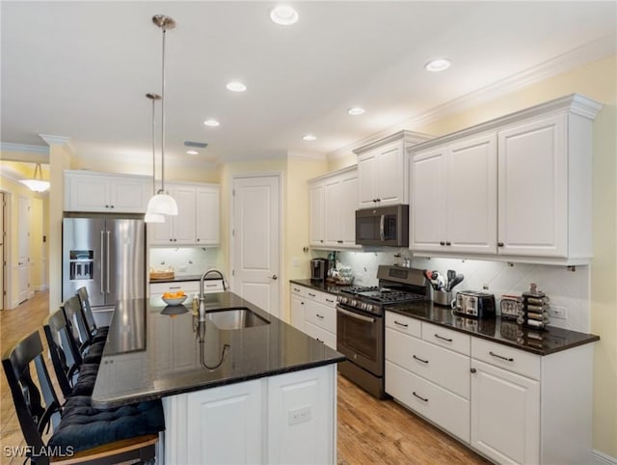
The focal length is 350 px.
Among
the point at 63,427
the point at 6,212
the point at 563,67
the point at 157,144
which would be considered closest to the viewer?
the point at 63,427

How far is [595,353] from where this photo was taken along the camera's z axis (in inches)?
88.9

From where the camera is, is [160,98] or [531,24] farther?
[160,98]

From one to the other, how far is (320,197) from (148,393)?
3.76 meters

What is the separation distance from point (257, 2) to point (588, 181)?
7.65ft

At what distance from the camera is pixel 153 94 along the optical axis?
3049 millimetres

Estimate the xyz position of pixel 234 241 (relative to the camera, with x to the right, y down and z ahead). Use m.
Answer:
(-1.13, 0.14, 5.30)

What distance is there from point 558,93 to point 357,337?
2630mm

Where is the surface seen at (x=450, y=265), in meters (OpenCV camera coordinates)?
(1.34, 0.31, 3.27)

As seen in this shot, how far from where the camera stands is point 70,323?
7.82ft

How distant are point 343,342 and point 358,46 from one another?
2801 mm

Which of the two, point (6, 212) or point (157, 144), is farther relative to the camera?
point (6, 212)

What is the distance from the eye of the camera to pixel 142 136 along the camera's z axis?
4.30m

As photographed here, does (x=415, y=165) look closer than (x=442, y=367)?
No

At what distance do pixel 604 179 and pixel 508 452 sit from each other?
1.84 meters

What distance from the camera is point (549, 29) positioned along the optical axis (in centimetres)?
209

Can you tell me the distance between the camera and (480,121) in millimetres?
2992

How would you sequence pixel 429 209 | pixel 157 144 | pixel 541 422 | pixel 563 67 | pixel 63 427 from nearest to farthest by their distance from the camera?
1. pixel 63 427
2. pixel 541 422
3. pixel 563 67
4. pixel 429 209
5. pixel 157 144

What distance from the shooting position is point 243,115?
3.58 meters

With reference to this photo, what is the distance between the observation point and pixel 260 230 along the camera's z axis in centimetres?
516

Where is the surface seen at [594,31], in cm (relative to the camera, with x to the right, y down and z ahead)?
(175, -123, 212)

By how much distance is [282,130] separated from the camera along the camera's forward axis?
4082 mm

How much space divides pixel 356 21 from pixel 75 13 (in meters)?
1.59
